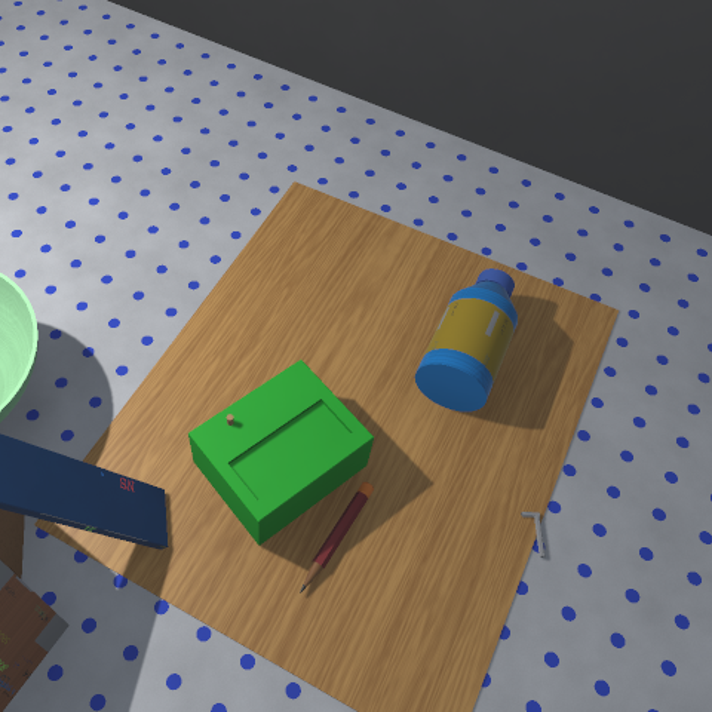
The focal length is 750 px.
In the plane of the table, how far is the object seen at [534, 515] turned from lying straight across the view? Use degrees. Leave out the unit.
90

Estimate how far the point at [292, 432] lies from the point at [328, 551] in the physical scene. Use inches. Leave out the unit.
3.3

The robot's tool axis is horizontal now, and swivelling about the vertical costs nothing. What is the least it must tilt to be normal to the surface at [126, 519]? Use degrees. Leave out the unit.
38

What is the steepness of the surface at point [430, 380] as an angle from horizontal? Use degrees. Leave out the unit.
90

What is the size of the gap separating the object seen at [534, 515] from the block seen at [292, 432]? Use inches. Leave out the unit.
4.5

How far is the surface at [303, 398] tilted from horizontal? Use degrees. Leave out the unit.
1

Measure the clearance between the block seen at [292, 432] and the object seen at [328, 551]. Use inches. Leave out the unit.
0.4

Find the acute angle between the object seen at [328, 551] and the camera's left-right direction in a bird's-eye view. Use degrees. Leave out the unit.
60

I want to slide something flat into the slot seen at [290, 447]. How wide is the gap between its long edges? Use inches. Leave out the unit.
1.3

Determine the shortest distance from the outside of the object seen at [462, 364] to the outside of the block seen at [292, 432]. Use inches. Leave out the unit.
2.7

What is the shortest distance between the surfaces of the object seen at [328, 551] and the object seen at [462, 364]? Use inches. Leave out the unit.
3.5

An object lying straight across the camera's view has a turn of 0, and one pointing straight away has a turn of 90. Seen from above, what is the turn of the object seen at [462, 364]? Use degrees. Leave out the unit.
67

